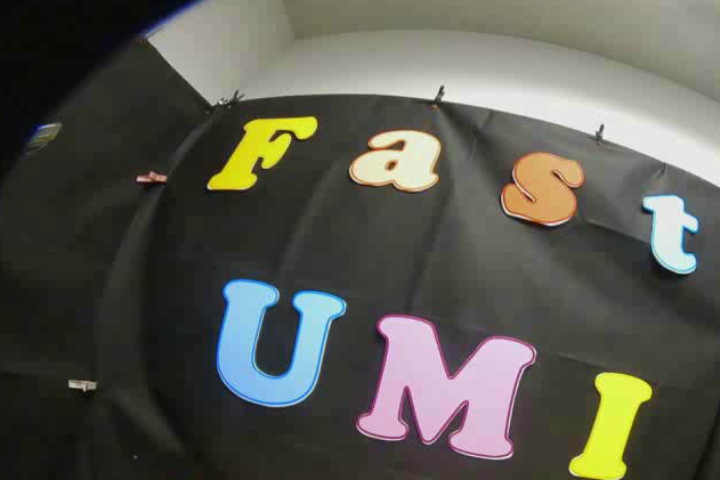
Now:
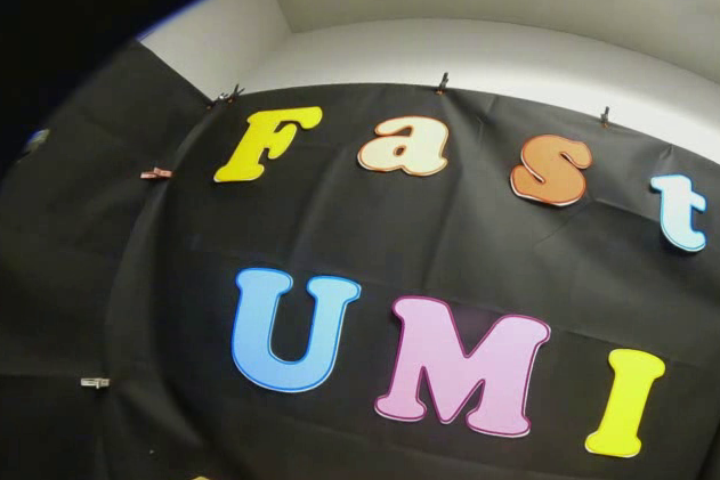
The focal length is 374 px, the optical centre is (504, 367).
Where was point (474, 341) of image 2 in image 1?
[458, 362]
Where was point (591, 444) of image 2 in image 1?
[575, 467]
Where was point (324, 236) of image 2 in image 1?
[312, 250]
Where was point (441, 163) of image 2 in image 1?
[432, 179]
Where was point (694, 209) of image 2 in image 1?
[686, 230]
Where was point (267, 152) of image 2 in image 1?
[261, 161]
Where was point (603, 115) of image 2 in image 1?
[597, 133]
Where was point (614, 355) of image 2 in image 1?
[600, 378]
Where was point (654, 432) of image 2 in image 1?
[639, 456]
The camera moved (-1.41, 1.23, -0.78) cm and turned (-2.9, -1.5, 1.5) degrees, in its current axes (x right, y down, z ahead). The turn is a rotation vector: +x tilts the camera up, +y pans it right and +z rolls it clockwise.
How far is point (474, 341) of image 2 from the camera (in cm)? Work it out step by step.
In image 1: (458, 362)
Lens distortion: small
With the camera's turn undone = (458, 362) rotated by (2.9, 1.5, -1.5) degrees = (467, 344)
Shift in x = 467 - 474 = -7 px, too small to triangulate
Depth ≈ 80.9 cm
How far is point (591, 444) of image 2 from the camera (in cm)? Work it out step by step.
In image 1: (575, 467)
Lens distortion: too large to triangulate
Depth ≈ 86.2 cm
